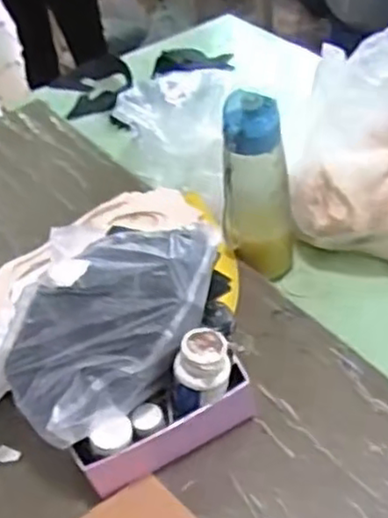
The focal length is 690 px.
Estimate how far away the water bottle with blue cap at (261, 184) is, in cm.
80.3
